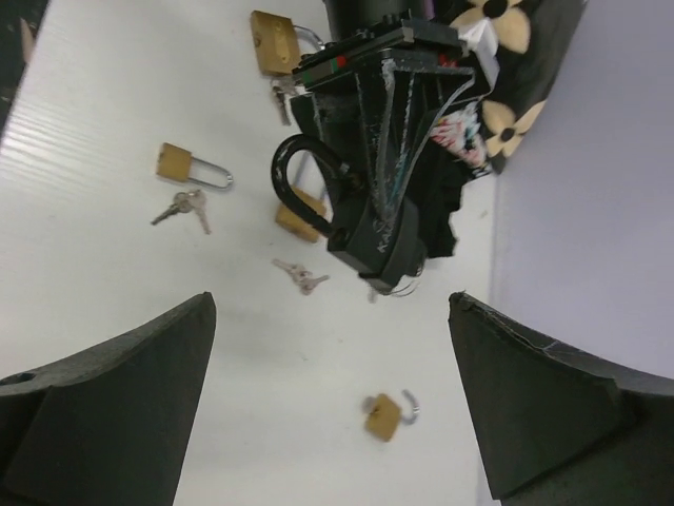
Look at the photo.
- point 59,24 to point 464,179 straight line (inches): 21
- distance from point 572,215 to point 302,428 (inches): 21
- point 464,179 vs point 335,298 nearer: point 335,298
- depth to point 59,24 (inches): 13
